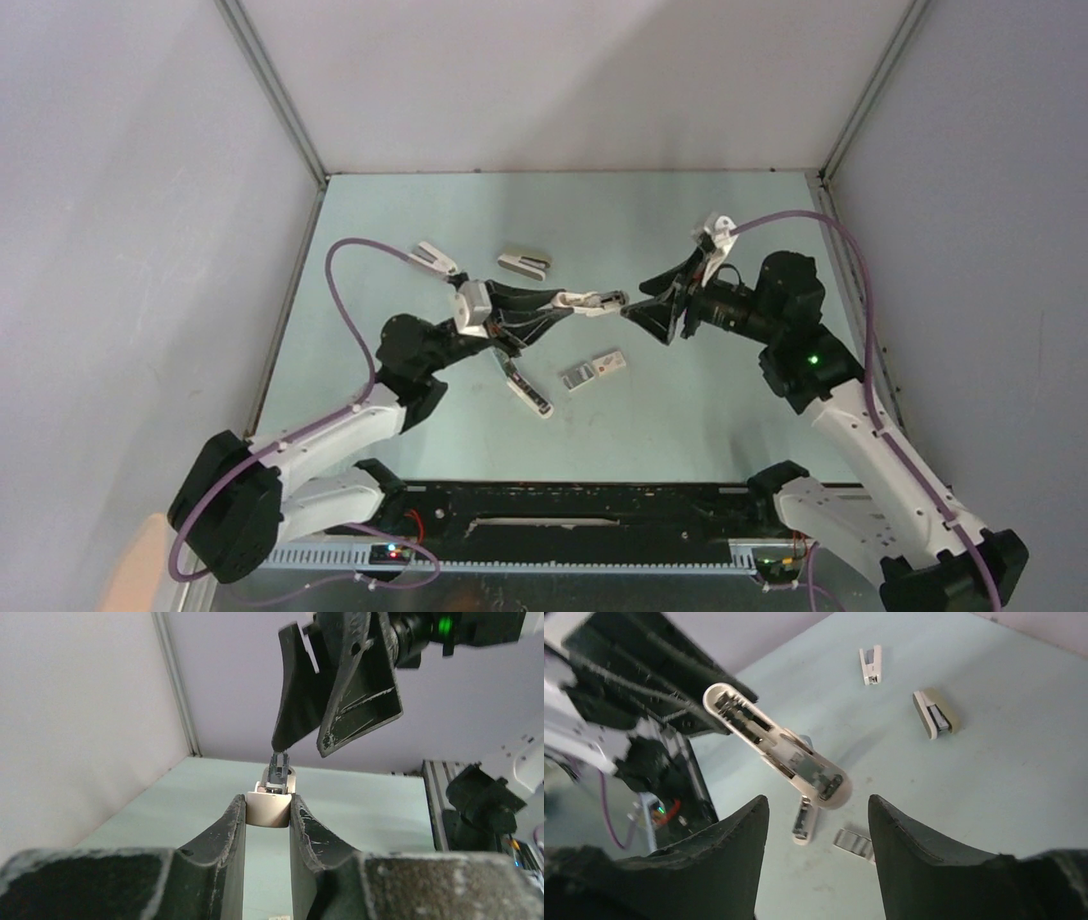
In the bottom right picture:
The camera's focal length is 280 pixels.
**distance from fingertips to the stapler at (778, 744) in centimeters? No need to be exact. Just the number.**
5

